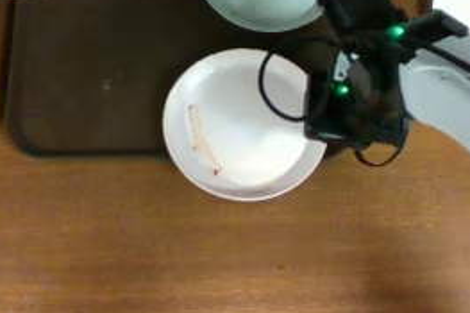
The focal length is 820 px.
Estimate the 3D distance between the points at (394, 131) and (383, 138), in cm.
1.4
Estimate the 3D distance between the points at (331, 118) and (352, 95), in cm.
4.6
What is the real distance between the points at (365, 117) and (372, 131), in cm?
3.9
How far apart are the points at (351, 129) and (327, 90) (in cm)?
4.5
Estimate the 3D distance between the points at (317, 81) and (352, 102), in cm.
5.9
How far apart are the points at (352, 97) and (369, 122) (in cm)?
2.9
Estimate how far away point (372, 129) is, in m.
0.786
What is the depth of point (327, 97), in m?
0.808
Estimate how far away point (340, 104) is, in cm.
78.9
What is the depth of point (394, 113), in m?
0.739
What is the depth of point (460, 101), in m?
0.566
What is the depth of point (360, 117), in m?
0.767
